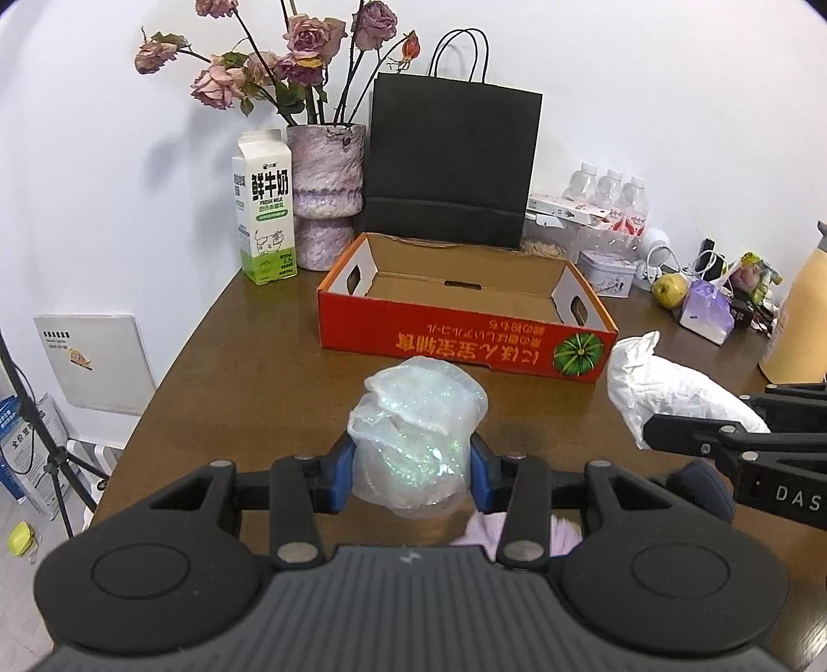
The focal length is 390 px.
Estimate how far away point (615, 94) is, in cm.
55.4
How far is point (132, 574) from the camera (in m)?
0.042
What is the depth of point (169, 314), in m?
0.748
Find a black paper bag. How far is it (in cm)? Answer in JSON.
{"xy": [450, 161], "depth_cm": 53.2}
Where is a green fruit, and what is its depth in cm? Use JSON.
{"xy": [671, 291], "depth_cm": 59.9}
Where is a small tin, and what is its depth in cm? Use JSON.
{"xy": [608, 274], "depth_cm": 61.8}
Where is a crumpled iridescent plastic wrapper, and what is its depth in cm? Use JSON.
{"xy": [419, 434], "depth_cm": 12.1}
